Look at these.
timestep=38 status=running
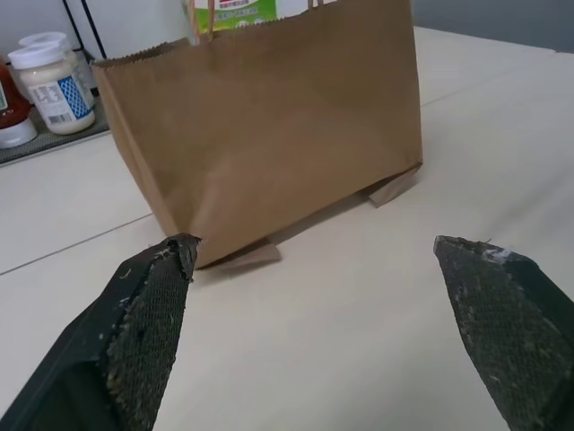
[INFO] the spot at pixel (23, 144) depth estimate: 44.9 cm
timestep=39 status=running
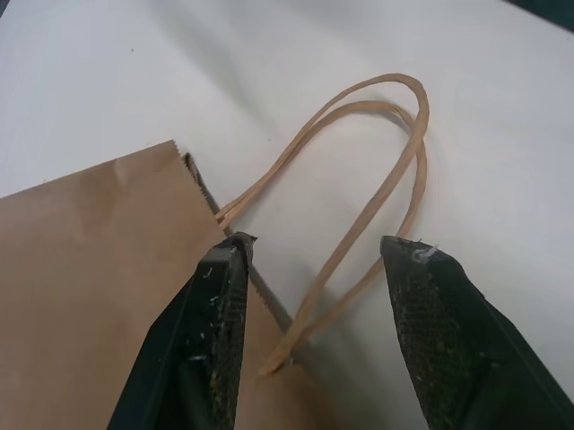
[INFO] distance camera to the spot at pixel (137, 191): 16.6 cm
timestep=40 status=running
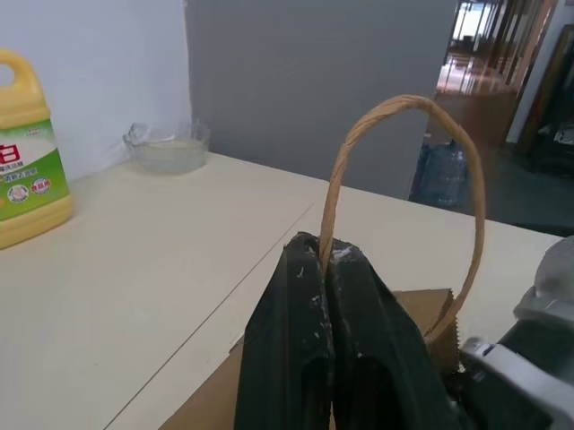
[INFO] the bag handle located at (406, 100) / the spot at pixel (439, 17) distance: 62.9 cm
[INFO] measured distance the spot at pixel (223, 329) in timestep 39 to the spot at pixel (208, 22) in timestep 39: 22.2 cm
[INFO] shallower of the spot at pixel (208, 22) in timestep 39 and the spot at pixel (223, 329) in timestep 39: The spot at pixel (223, 329) in timestep 39
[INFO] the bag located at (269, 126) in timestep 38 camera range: 22.0 cm
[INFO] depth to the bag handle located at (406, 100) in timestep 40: 9.2 cm
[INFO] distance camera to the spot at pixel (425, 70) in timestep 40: 63.3 cm
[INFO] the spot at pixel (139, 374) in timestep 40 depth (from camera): 30.7 cm
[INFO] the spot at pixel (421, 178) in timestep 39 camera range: 13.4 cm
